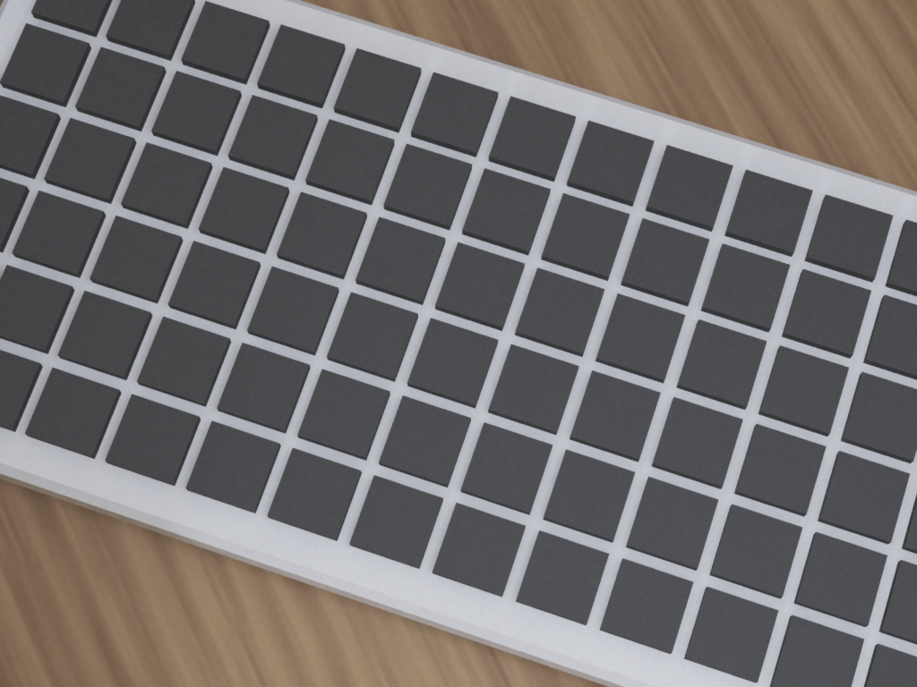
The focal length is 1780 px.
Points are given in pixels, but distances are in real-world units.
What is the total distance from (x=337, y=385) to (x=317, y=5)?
0.314ft

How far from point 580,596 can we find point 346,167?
11.2 cm

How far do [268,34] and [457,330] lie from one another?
8.7 cm

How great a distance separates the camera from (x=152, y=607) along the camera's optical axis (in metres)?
0.399

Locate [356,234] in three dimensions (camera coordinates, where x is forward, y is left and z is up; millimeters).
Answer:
(406, 23, 25)

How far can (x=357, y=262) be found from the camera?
0.407m

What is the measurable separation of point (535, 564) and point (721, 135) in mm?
110

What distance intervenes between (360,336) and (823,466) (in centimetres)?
10.7

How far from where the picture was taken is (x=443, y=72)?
1.378ft

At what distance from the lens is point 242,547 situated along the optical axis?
38.9 centimetres

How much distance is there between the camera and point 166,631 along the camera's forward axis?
39.8 centimetres

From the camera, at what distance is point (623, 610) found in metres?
0.382

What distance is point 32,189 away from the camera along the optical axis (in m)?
0.412

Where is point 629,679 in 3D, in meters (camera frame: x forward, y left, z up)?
(0.381, -0.037, -0.072)

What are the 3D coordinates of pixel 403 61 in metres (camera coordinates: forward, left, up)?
(0.421, 0.013, 0.067)

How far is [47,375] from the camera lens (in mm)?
400

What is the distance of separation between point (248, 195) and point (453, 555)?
9.5cm

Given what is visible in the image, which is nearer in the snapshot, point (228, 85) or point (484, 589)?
point (484, 589)

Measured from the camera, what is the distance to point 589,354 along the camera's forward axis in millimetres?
401

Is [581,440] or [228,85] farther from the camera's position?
[228,85]
